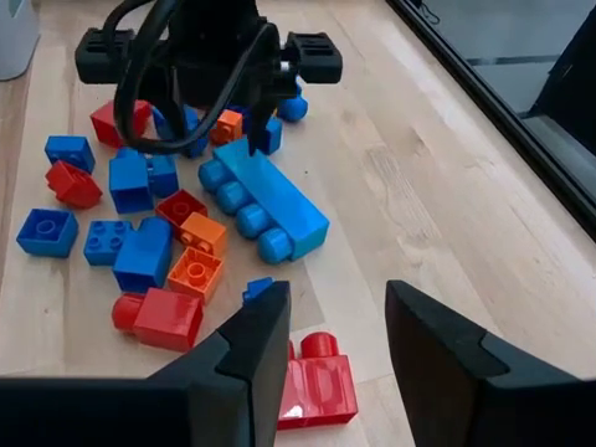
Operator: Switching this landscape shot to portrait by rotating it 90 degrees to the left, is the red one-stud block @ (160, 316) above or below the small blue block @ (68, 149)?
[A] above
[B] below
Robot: A
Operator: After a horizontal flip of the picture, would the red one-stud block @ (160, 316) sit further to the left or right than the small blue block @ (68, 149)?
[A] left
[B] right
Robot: A
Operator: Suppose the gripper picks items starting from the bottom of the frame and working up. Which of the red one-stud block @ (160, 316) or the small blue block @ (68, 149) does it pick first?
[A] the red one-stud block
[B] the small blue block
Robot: A
